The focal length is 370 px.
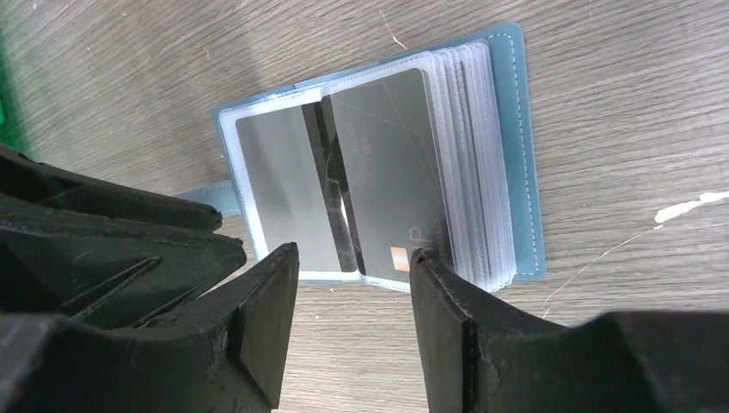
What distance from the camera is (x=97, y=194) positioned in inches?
6.08

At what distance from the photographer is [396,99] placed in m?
0.14

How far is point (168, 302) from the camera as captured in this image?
0.15 metres

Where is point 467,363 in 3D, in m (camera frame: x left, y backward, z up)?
(-0.021, -0.072, -0.030)

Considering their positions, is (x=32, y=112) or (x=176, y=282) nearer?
(x=176, y=282)

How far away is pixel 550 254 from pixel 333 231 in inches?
3.82

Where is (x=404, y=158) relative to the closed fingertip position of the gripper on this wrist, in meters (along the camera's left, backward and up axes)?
(-0.020, 0.006, 0.038)

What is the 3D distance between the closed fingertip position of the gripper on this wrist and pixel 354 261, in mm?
28

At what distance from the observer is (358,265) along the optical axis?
6.90 inches

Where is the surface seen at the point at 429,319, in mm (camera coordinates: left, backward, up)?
(-20, -108, -32)

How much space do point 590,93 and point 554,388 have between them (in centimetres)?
12.7

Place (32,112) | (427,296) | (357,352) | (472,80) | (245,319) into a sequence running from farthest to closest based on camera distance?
(32,112) → (357,352) → (472,80) → (427,296) → (245,319)

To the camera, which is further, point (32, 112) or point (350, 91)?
point (32, 112)

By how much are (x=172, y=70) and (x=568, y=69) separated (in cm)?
20.6

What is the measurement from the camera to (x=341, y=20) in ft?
0.55

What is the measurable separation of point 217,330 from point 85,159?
28.0 cm

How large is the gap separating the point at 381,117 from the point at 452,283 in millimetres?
72

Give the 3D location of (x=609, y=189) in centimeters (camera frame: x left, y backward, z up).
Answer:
(-9.7, -14.3, 0.8)

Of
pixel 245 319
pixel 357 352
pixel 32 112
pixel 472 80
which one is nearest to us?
pixel 245 319

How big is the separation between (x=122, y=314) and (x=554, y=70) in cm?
18.7

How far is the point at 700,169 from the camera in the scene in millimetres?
130

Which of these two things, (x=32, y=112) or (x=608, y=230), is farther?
(x=32, y=112)

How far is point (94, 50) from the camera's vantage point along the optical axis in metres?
0.24

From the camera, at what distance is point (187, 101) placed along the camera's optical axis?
0.715 ft

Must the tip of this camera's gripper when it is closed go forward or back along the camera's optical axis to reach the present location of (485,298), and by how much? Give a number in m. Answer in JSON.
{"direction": "back", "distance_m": 0.058}

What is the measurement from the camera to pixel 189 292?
6.06 inches

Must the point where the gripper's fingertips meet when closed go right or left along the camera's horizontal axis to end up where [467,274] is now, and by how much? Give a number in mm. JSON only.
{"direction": "right", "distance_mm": 45}
